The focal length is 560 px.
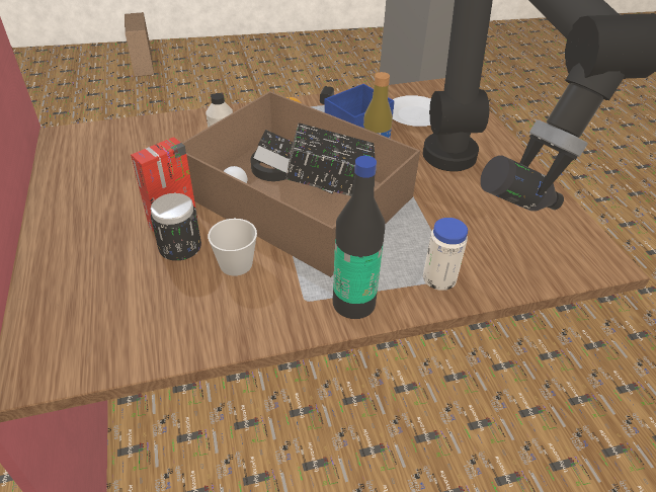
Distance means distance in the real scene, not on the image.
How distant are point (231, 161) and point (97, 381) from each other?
0.601m

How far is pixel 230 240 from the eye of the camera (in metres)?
1.059

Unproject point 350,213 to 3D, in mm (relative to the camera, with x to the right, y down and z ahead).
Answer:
(34, -49, 835)

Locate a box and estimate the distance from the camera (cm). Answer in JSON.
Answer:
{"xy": [326, 159], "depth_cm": 104.8}

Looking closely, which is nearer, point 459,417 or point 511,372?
point 459,417

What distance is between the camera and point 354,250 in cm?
86.0

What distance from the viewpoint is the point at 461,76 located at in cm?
117.1

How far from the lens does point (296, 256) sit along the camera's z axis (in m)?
1.072

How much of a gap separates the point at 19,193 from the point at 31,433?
0.482 m

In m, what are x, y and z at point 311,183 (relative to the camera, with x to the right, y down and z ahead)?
(-0.032, -0.120, 1.081)

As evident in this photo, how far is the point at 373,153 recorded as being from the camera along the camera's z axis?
1.114 metres

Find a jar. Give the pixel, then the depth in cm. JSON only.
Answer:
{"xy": [175, 227], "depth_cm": 99.8}

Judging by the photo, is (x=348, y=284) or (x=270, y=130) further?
(x=270, y=130)

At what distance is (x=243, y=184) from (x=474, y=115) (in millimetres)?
525

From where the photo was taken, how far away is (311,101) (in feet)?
4.947

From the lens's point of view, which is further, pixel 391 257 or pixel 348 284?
pixel 391 257

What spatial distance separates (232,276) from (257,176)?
11.89 inches

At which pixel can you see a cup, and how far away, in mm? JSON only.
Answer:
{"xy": [233, 239], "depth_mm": 1060}

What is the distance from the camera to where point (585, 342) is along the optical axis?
73.83 inches

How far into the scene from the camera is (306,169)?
1062mm
